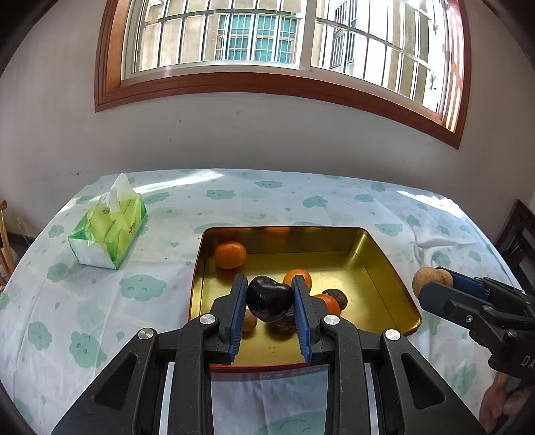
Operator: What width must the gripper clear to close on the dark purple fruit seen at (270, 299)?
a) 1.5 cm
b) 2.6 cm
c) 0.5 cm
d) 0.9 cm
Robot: b)
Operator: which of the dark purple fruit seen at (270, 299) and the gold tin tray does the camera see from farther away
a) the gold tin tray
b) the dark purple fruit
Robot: a)
